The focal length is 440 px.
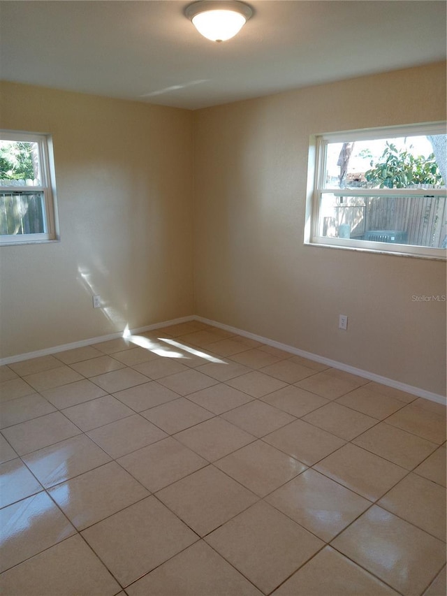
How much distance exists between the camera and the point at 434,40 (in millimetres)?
2338

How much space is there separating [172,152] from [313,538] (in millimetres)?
3712

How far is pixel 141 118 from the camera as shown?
416 cm

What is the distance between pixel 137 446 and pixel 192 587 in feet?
3.28

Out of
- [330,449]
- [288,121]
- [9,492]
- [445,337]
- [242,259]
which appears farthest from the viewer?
[242,259]

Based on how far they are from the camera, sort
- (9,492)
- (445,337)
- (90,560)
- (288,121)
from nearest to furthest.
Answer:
(90,560)
(9,492)
(445,337)
(288,121)

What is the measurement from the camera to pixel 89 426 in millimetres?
2773

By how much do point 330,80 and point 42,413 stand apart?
3135 mm

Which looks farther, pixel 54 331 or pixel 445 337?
pixel 54 331

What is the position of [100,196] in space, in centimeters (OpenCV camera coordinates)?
(-113, -94, 405)

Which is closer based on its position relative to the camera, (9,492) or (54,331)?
(9,492)

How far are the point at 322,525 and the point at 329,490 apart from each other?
25 cm

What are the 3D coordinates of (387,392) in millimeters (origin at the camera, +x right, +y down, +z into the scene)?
(1226, 703, 3268)

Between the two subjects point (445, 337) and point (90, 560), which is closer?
point (90, 560)

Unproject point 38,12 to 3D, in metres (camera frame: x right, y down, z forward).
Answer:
(-0.86, -1.32, 2.03)

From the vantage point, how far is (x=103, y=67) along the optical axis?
2922 millimetres

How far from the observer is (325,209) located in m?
3.72

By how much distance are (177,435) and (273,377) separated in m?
1.11

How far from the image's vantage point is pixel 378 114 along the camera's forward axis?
3.12 m

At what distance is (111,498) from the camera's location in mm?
2131

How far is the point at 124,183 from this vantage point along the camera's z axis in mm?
4180

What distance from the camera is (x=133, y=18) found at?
2084mm

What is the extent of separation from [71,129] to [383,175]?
102 inches
